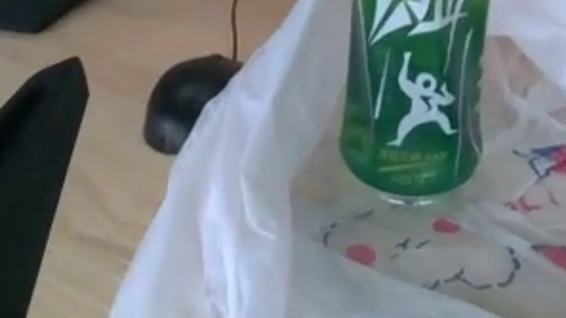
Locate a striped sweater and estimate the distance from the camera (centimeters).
no striped sweater visible
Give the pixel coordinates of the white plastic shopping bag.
<250, 273>
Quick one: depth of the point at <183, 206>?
25.6 cm
